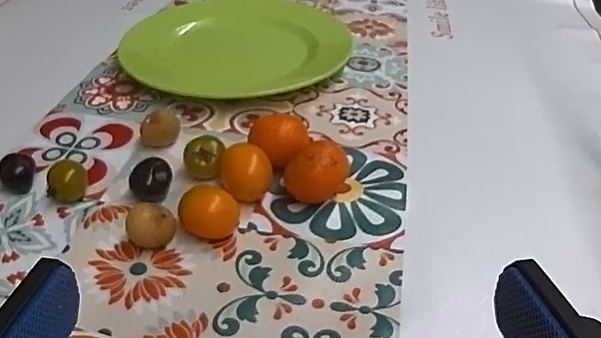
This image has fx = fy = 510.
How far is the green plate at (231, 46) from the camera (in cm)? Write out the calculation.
True size ≈ 21.7 cm
Opposite edges: (118, 51), (351, 45)
Size in pixels = √((351 − 118)² + (51 − 45)²) = 233 px
Distance from the camera = focal length × true size ÷ size in pixels = 510 × 21.7 ÷ 233 = 47.5 cm
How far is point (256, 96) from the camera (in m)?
0.385
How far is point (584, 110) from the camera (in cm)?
41.7
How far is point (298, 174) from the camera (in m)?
0.296
